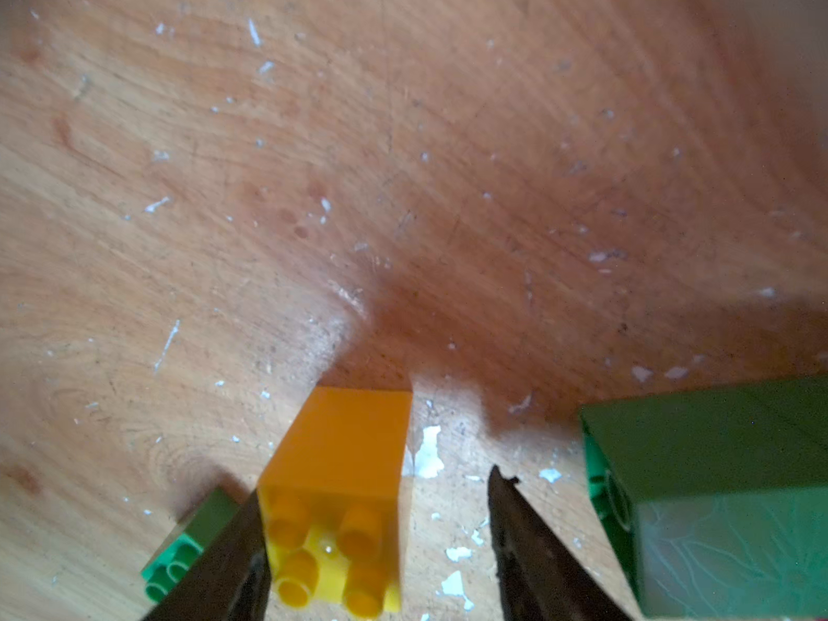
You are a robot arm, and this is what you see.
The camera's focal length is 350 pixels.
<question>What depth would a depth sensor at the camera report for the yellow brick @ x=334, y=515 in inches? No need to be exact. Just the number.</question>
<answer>3</answer>
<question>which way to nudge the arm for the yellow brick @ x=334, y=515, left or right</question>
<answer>left</answer>
